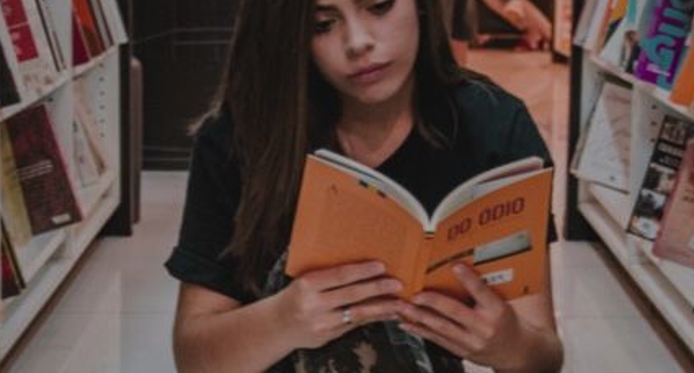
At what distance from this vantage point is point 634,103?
344 cm

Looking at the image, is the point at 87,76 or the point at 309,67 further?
the point at 87,76

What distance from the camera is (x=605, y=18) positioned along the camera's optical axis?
12.3 feet

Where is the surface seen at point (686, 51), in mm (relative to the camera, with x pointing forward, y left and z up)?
(3080, -723, 287)

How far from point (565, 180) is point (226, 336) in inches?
115

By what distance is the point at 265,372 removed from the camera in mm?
1639

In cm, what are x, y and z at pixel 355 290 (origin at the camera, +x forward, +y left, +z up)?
(140, -1, -10)

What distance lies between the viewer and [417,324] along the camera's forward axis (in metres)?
1.44

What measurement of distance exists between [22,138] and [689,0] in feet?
4.78

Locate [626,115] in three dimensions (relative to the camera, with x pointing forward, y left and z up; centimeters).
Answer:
(366, -71, 18)

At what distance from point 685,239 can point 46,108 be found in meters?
1.42

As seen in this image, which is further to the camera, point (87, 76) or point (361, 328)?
point (87, 76)

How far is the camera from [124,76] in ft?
13.5

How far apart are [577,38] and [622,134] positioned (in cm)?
43

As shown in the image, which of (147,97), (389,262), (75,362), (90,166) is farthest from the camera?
(147,97)

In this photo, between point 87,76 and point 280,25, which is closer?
point 280,25

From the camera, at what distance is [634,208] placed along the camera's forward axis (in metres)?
3.26

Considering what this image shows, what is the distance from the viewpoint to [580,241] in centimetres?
413

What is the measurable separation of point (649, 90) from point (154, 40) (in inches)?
85.5

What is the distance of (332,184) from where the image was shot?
133 centimetres

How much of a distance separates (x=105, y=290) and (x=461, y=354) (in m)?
2.13

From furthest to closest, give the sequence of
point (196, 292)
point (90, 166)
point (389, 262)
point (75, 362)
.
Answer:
1. point (90, 166)
2. point (75, 362)
3. point (196, 292)
4. point (389, 262)

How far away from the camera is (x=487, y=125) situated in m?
1.71
